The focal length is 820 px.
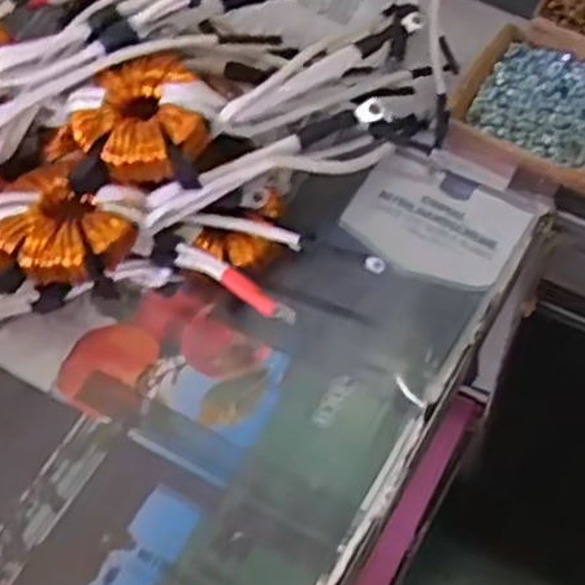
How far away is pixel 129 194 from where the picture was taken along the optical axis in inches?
26.84

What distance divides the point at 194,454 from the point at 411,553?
18.13 inches

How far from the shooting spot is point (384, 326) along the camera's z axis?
0.703 metres

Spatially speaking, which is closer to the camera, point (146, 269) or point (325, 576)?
point (325, 576)

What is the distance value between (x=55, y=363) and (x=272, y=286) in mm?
196

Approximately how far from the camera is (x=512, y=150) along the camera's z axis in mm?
759

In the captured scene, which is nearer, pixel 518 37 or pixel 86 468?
pixel 86 468

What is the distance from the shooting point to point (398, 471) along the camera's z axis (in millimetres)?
622

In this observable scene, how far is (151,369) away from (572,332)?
2.572 ft

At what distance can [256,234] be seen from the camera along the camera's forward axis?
70.1 cm

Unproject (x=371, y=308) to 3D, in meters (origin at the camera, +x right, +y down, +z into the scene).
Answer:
(0.068, 0.015, 0.710)

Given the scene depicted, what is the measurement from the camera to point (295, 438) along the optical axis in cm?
64.3

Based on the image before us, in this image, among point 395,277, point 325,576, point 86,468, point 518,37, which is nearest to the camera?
point 325,576

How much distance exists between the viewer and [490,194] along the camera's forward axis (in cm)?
75.9

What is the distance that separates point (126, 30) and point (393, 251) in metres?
0.278

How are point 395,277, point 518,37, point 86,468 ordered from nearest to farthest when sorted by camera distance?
point 86,468, point 395,277, point 518,37

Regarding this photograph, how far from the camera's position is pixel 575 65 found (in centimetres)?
80.2

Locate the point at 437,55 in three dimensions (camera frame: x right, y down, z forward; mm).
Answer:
(141, -225, 821)

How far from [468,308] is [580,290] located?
0.175m

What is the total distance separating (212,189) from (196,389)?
0.160m

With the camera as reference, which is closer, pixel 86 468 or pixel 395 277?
pixel 86 468

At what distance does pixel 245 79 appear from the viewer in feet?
2.557

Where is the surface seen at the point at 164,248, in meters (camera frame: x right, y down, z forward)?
(-0.105, -0.034, 0.703)
